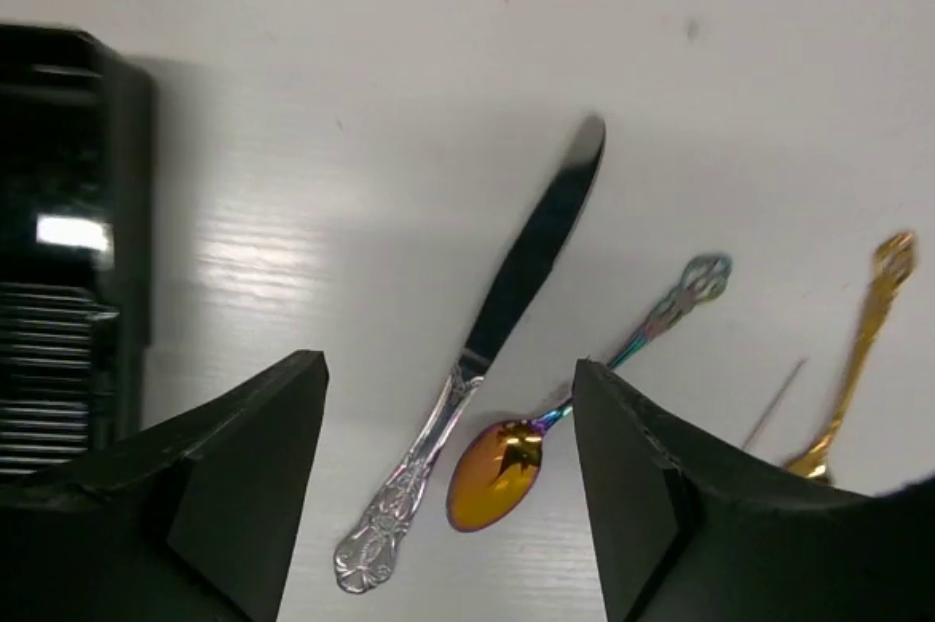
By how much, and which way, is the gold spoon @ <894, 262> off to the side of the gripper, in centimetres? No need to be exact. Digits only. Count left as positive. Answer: -20
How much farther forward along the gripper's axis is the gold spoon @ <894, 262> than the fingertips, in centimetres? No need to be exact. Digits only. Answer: 11
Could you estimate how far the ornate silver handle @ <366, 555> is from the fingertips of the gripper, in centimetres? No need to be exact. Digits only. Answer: 16
